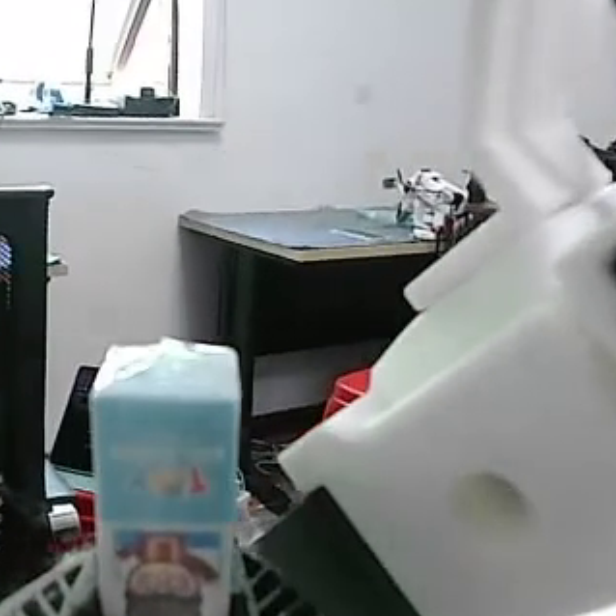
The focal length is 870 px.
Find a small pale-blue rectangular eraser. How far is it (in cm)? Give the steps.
Location: (167, 458)
Edges: (99, 565), (232, 565)
Span in pixels = 232 - 99 = 133 px
Real span ~ 1.7 cm
Depth = focal length * real span / span in pixels = 870 * 1.7 / 133 = 11.1 cm
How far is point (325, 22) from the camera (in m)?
2.380
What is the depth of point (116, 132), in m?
2.207
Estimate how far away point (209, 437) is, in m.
0.105
